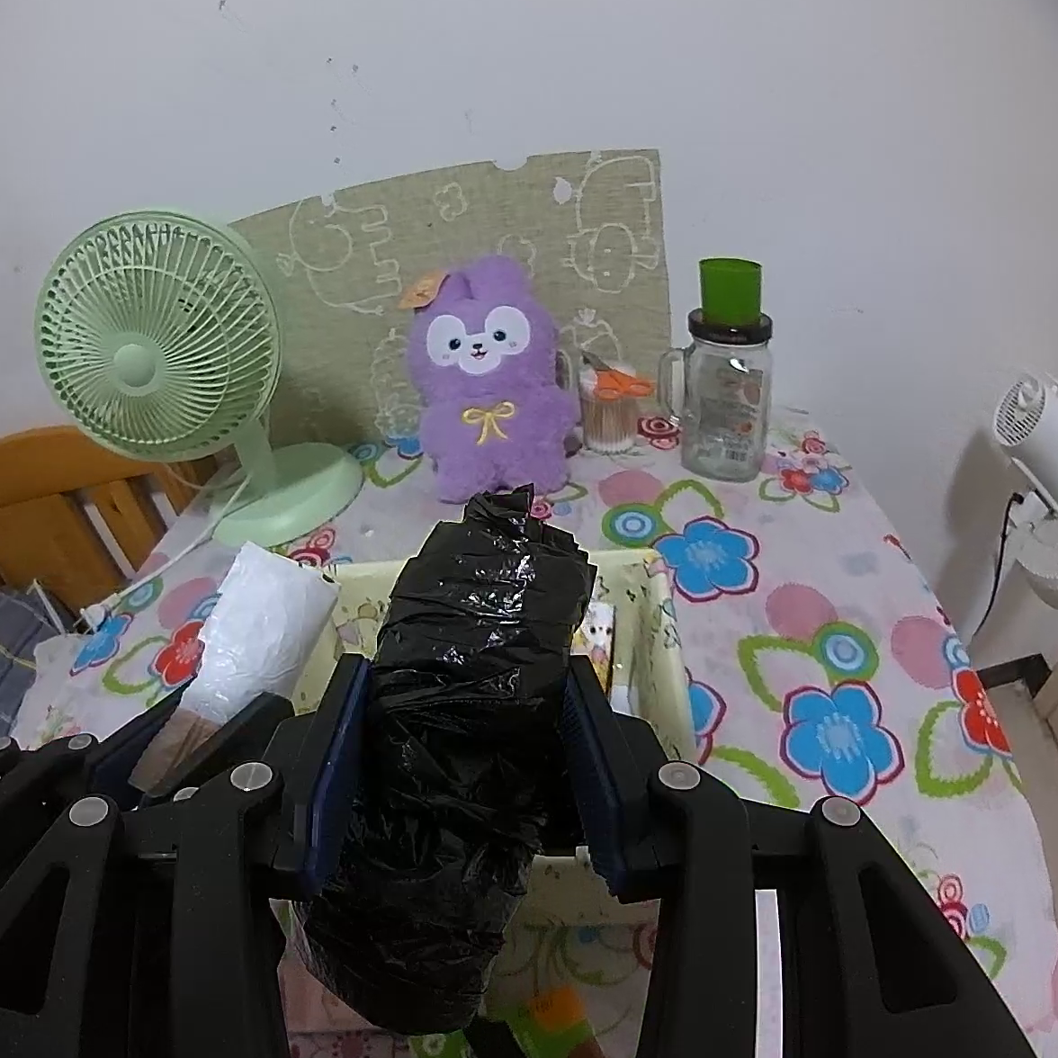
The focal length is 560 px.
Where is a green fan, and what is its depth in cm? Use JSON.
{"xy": [155, 327], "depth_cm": 33.2}
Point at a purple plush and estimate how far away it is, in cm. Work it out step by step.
Position in the image: (495, 424)
Edge pixels: (419, 390), (554, 368)
Span in the image = √((554 − 419)² + (390 − 368)²) = 137 px
Physical span ≈ 12.1 cm
Depth = focal length × physical span ÷ span in the image = 560 × 12.1 ÷ 137 = 49.5 cm
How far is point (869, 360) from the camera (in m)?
0.484
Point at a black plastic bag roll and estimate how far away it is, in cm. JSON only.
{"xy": [465, 777], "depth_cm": 9.8}
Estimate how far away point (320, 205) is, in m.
0.473
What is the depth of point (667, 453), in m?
0.501
